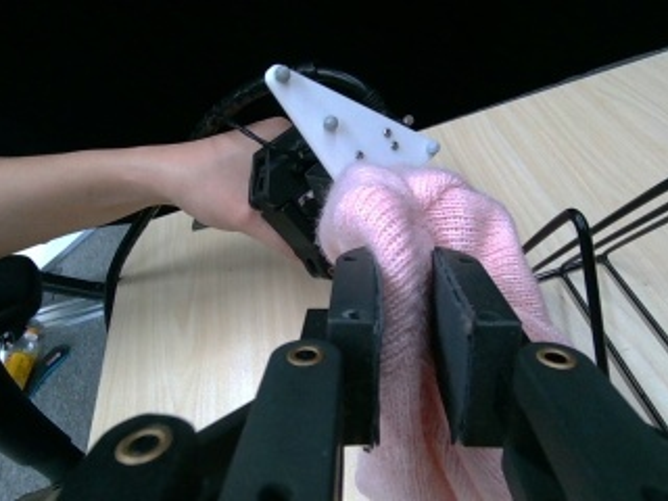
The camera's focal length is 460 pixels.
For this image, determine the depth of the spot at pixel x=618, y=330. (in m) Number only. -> 0.270
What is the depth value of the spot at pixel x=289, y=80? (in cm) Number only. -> 18.8
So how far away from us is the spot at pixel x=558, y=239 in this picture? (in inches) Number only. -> 12.7
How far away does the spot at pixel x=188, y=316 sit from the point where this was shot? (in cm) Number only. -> 37.6
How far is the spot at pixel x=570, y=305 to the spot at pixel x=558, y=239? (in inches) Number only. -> 2.3
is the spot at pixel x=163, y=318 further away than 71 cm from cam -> No.
